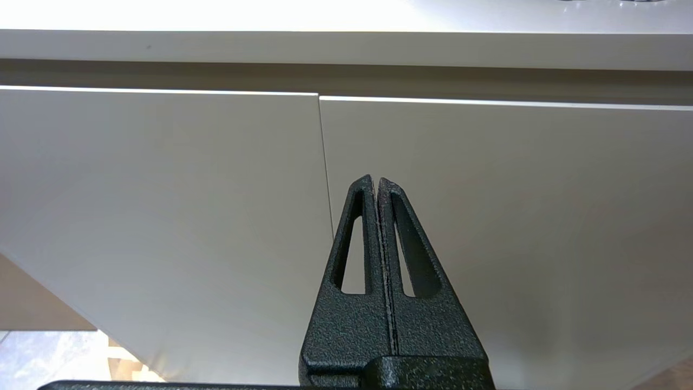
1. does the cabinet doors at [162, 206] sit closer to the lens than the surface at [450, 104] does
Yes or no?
No.
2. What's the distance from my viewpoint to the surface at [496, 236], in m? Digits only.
0.381
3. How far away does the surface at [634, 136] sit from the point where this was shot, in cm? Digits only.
28.0
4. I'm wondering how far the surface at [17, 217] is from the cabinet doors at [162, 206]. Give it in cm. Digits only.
22.4
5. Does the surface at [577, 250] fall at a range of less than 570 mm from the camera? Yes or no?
Yes.
